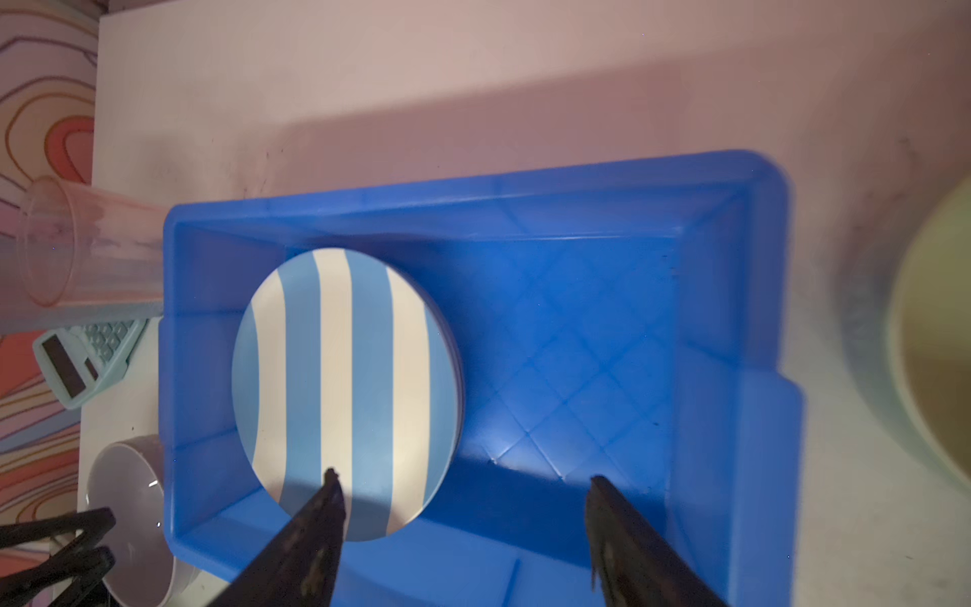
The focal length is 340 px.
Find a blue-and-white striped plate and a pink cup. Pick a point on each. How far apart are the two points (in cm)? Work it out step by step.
Blue-and-white striped plate: pixel (342, 389), depth ≈ 25.6 cm
Pink cup: pixel (88, 252), depth ≈ 22.3 cm
Difference in the image plane ≈ 18.0 cm
Depth difference = 25.6 - 22.3 = 3.3 cm
Total distance = √(difference in the image plane² + depth difference²) = √(18.0² + 3.3²) = 18.3 cm
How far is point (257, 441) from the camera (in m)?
0.28
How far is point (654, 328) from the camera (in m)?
0.22
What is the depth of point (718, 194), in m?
0.14
